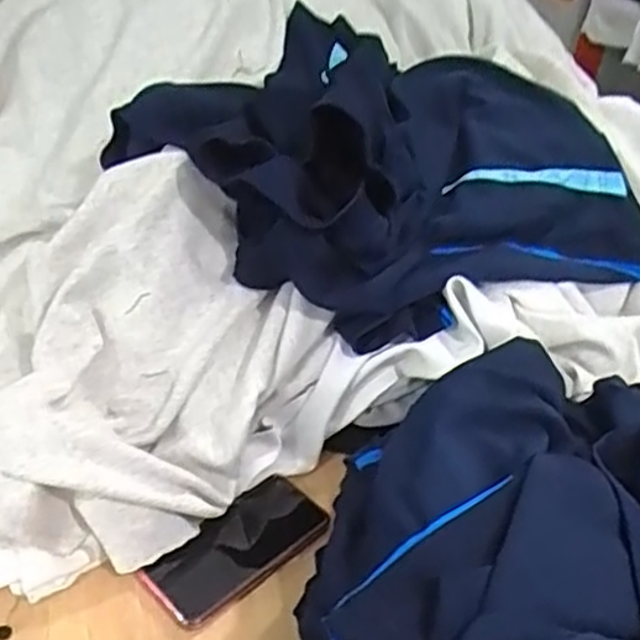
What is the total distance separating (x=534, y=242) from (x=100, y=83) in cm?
51.0

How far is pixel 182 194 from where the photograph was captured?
27.80 inches

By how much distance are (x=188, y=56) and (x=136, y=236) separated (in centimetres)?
32.0

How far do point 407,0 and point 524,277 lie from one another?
679mm

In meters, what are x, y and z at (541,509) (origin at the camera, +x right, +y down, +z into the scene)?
(0.147, 0.126, 0.510)

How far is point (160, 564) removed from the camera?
64.9cm

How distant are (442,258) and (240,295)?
0.203m

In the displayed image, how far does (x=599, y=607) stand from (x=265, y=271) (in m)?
0.393

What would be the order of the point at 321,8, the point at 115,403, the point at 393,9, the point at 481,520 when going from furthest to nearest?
the point at 393,9, the point at 321,8, the point at 115,403, the point at 481,520

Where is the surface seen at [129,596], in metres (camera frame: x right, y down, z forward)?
(-0.156, 0.226, 0.632)

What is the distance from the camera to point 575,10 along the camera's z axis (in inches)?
94.11

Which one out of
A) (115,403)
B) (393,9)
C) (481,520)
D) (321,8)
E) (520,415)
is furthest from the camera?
(393,9)

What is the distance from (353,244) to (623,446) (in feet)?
0.931

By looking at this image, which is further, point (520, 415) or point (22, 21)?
point (22, 21)

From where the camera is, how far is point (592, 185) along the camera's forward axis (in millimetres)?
800

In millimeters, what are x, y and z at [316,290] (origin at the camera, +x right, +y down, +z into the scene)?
(-3, -27, 705)

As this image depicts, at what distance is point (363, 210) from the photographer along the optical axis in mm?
699

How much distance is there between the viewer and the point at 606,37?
7.798ft

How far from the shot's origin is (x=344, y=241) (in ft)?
2.262

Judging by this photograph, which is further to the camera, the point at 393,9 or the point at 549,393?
the point at 393,9

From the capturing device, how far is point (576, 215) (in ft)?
2.616

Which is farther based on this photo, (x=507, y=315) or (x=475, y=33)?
(x=475, y=33)

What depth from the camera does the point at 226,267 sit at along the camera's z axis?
71.6 centimetres
